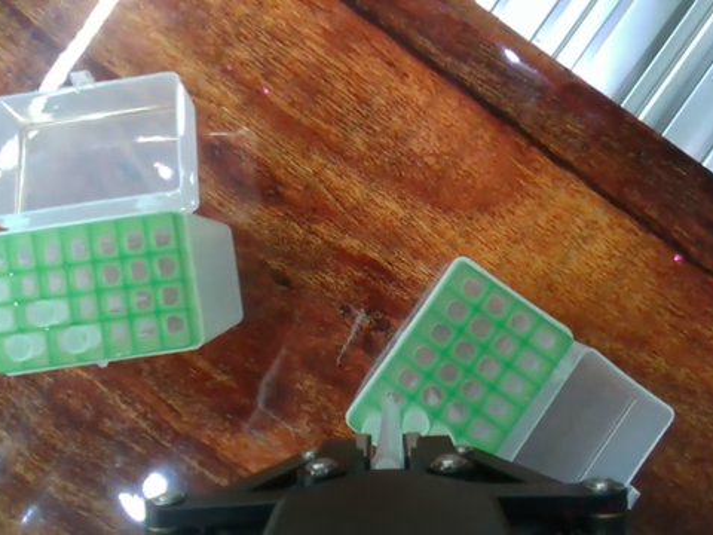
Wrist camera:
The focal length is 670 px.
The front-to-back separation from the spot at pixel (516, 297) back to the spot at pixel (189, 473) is fifteen centimetres.
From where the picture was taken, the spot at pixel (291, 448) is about fifty-four centimetres away.
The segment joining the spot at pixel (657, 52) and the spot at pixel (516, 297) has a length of twenty-seven centimetres.
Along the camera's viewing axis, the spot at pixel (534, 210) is fifty-three centimetres out.
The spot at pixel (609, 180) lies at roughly fifty-two centimetres from the camera.
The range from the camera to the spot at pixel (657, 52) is fifty-two centimetres.
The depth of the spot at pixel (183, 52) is fifty-four centimetres.
